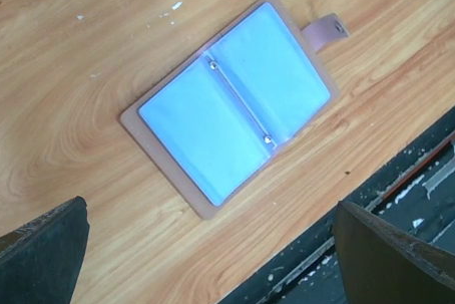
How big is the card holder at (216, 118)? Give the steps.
Real size ≈ 17.5 cm
Opposite edges: (161, 169), (338, 19)
Apparent size = sqrt((338 - 161)^2 + (169 - 19)^2) = 232 px
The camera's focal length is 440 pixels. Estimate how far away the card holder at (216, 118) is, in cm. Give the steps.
Depth = focal length * real size / apparent size = 440 * 17.5 / 232 = 33.2 cm
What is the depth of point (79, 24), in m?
0.294
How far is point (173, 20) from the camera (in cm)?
31.8
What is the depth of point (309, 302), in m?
0.379
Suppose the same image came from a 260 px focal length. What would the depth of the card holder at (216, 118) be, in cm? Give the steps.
Depth = focal length * real size / apparent size = 260 * 17.5 / 232 = 19.6 cm
